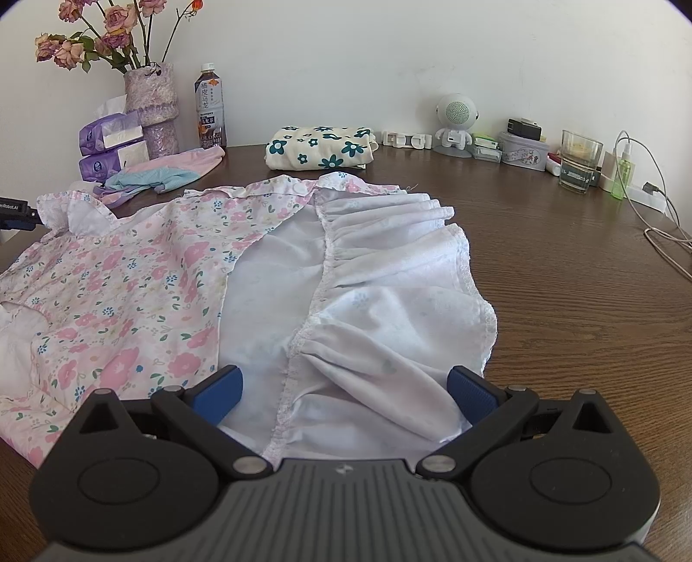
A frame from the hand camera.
1. In this picture, how far from the camera is the spot at (494,357) in inches?
6.7
2. Depth to the spot at (392,221), please. Answer in inches.
10.1
3. What distance is there between the spot at (392,221) and the spot at (104,410) in inches?
9.2
4. Give me the range from the camera to the spot at (309,219). Answer in inches.
11.4
5. The spot at (104,410) closer than the spot at (267,233)? Write 1 for yes and 0 for no.
1
6. From the camera, how far is the spot at (216,279) in inches?
8.2
7. If I'm looking through this camera, how far away is the spot at (481,330) in inches?
6.8
